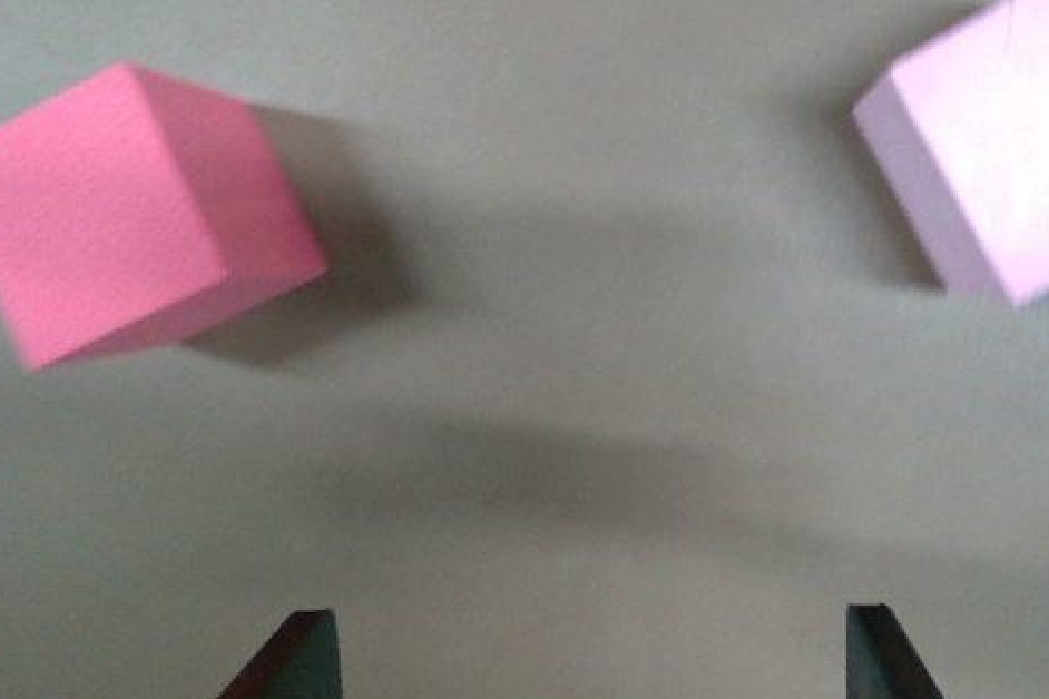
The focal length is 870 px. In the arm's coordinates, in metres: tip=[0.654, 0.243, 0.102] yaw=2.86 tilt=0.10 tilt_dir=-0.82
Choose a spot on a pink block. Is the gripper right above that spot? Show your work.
Pink block: at (128, 214)
Going straight down, the gripper lands at: (641, 473)
Gap right in the picture ≈ -0.128 m
Gap up in the picture ≈ 0.083 m
Picture right, in the arm's axes = (cos(yaw), sin(yaw)) = (cos(2.86), sin(2.86)) = (-0.961, 0.278)
Picture up, in the arm's axes = (-sin(yaw), cos(yaw)) = (-0.278, -0.961)
Move = gap right · picture right + gap up · picture up = -0.128 · (-0.961, 0.278) + 0.083 · (-0.278, -0.961) = (0.100, -0.115) m
Goal = tip + move = (0.654, 0.243) + (0.100, -0.115) = (0.754, 0.128) m
Distance to move = √(0.100² + (-0.115)²) = 0.152 m
Lined up (within 0.02 m)? 0.152 ≥ 0.02, so no
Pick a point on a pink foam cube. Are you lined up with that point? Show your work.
Pink foam cube: at (1043, 134)
Going straight down, the gripper lands at: (641, 473)
Gap right in the picture ≈ 0.103 m
Gap up in the picture ≈ 0.097 m
Picture right, in the arm's axes = (cos(yaw), sin(yaw)) = (cos(2.86), sin(2.86)) = (-0.961, 0.278)
Picture up, in the arm's axes = (-sin(yaw), cos(yaw)) = (-0.278, -0.961)
Move = gap right · picture right + gap up · picture up = 0.103 · (-0.961, 0.278) + 0.097 · (-0.278, -0.961) = (-0.126, -0.065) m
Goal = tip + move = (0.654, 0.243) + (-0.126, -0.065) = (0.528, 0.178) m
Distance to move = √((-0.126)² + (-0.065)²) = 0.142 m
Lined up (within 0.02 m)? 0.142 ≥ 0.02, so no
